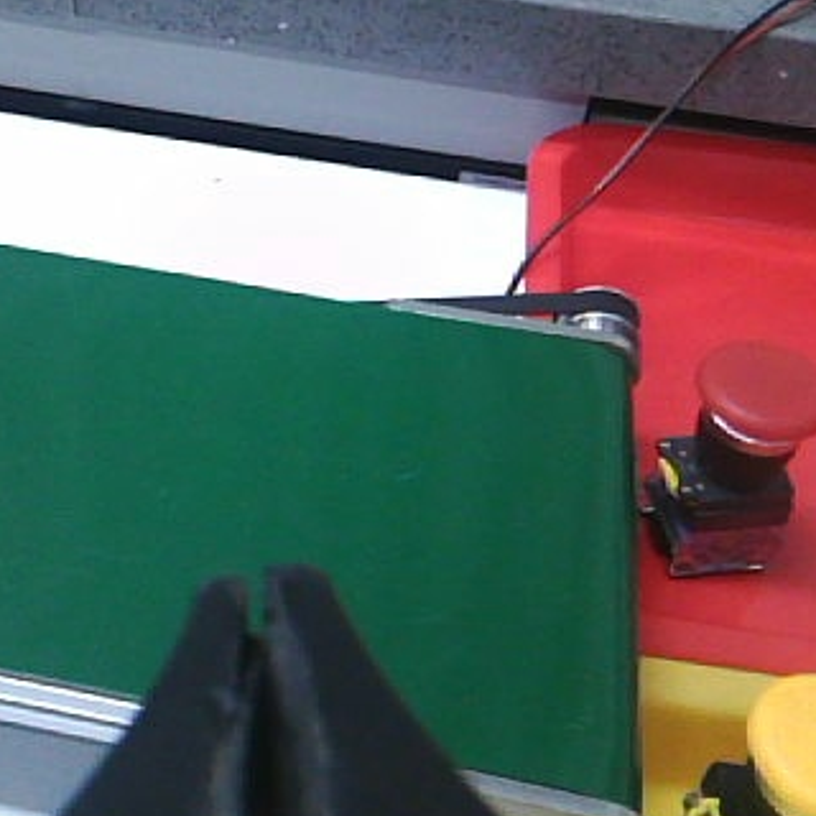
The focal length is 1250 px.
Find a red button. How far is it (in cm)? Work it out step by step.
Location: (763, 391)
Opposite edges: (733, 342), (797, 443)
Apparent size = √((797 − 733)² + (443 − 342)²) = 120 px
Actual size ≈ 3.6 cm
Distance from the camera = focal length × actual size / apparent size = 1250 × 3.6 / 120 = 37.5 cm
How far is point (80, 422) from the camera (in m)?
0.357
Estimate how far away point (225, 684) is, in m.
0.090
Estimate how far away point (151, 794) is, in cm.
7.7
